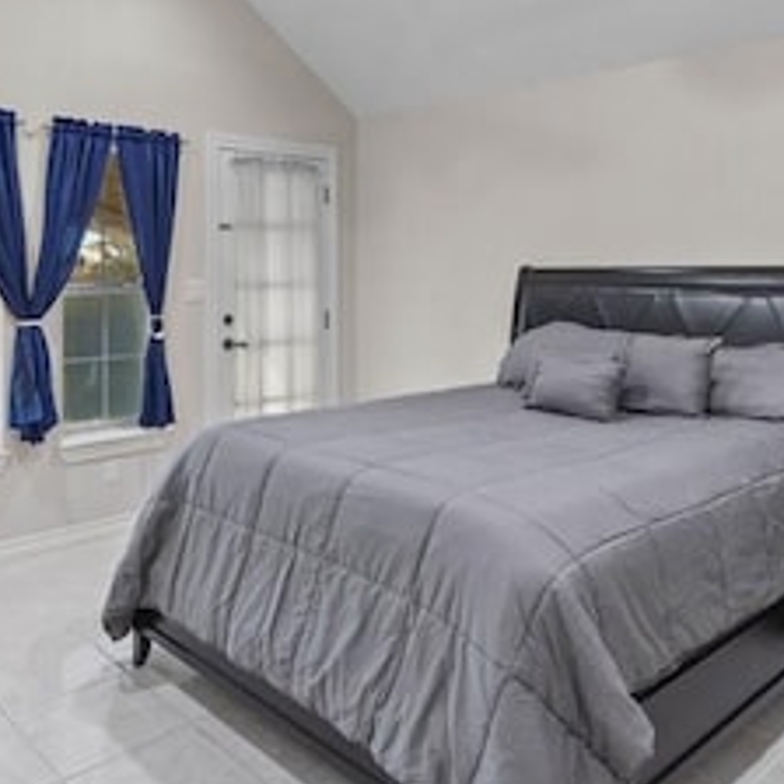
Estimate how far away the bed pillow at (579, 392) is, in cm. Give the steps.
Edges: (524, 389), (621, 389)
Actual size ≈ 37.2 cm
Size in pixels = 621 − 524 = 97 px
Focal length ≈ 900 px
Depth = focal length × actual size ÷ size in pixels = 900 × 37.2 ÷ 97 = 345.2 cm
